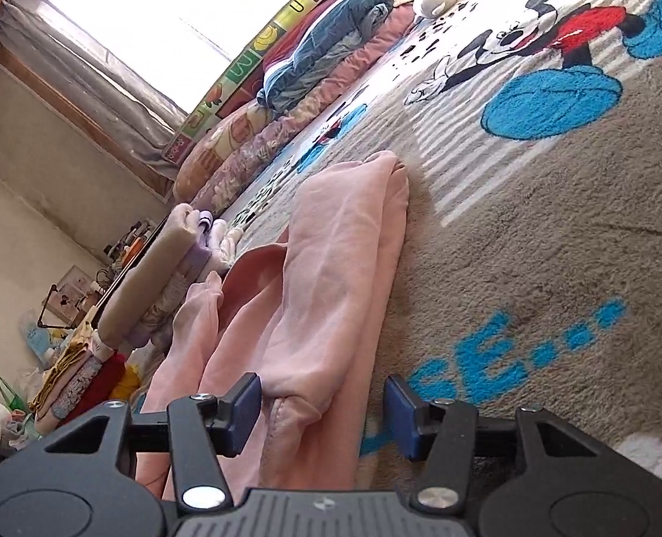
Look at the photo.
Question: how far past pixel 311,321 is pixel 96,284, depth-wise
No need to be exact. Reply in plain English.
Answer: 174 centimeters farther.

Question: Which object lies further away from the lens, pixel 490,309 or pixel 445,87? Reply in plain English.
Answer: Pixel 445,87.

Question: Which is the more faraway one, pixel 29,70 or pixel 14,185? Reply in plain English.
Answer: The farther one is pixel 14,185.

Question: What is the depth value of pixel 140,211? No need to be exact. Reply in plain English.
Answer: 209 centimeters or so.

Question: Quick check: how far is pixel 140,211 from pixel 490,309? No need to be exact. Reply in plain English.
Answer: About 229 centimeters, straight-line.

